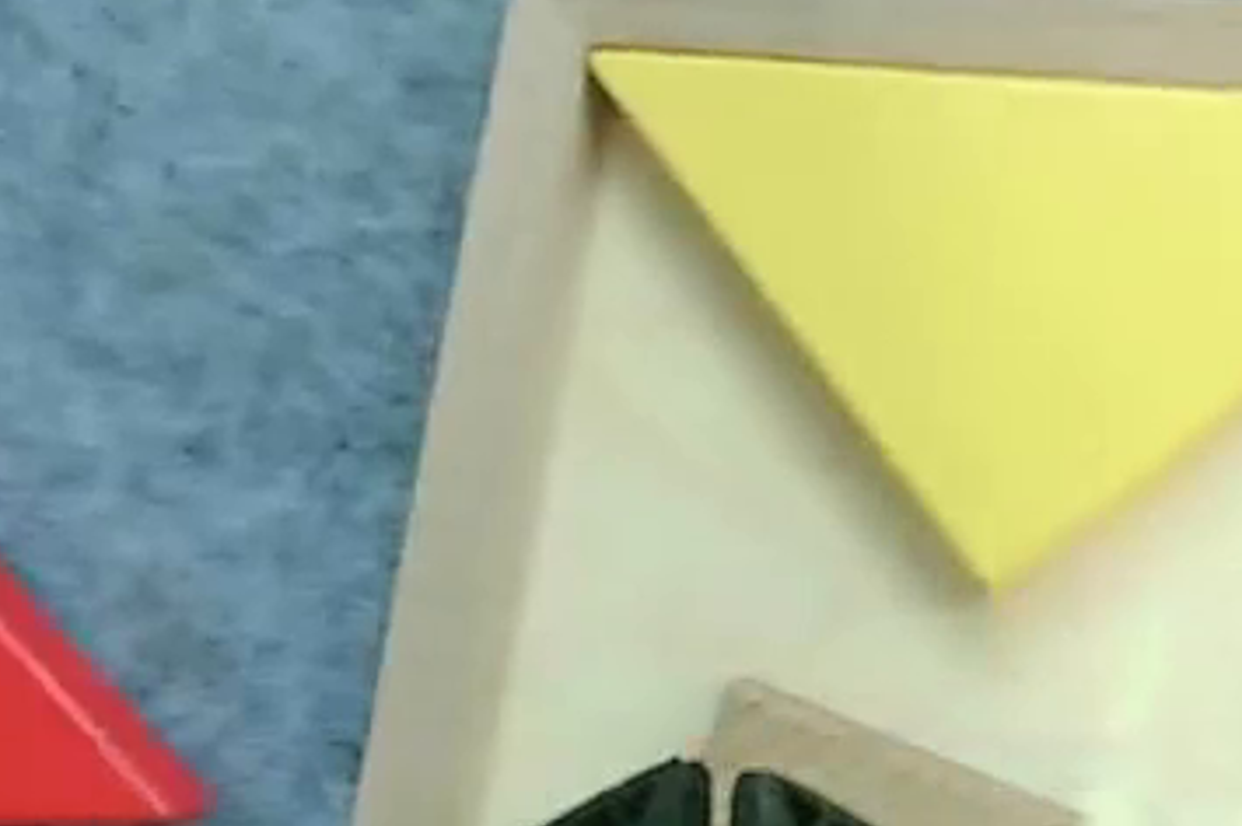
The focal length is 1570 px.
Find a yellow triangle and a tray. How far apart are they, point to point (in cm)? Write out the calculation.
Yellow triangle: pixel (1065, 302), depth: about 14.5 cm
Tray: pixel (467, 547), depth: about 15.7 cm
Difference in the image plane: about 6.2 cm
Depth difference = 15.7 - 14.5 = 1.2 cm
Total distance = sqrt(difference in the image plane^2 + depth difference^2) = sqrt(6.2^2 + 1.2^2) = 6.3 cm
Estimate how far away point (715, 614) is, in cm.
15.7
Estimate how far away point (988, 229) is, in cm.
14.8
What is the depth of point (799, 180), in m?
0.153
